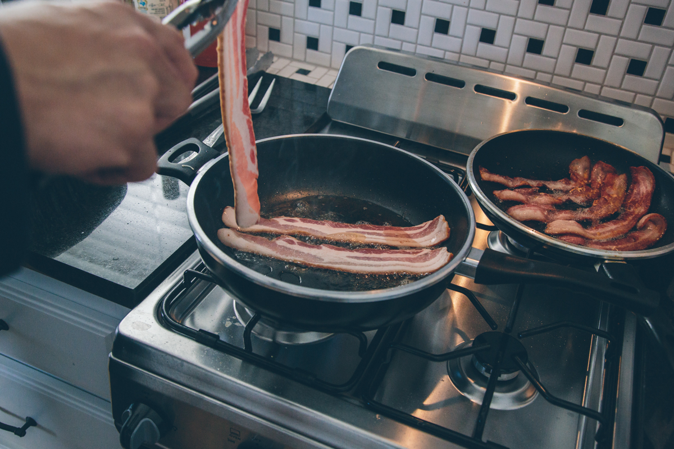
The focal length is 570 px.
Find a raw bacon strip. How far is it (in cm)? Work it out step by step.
Position in the image: (339, 254)
Endpoints: (219, 240), (444, 264)
Size in pixels = √((444 − 219)² + (264 − 240)²) = 226 px
Real size ≈ 23.4 cm
Depth = focal length × real size ÷ size in pixels = 570 × 23.4 ÷ 226 = 59.0 cm
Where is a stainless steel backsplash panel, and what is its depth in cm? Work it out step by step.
Position in the image: (473, 110)
Endpoints: (336, 86), (661, 129)
Size in pixels = √((661 − 336)² + (129 − 86)²) = 328 px
Real size ≈ 47.7 cm
Depth = focal length × real size ÷ size in pixels = 570 × 47.7 ÷ 328 = 82.9 cm
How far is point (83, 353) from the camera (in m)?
0.647
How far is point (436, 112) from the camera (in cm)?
83.6
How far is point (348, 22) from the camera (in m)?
0.953
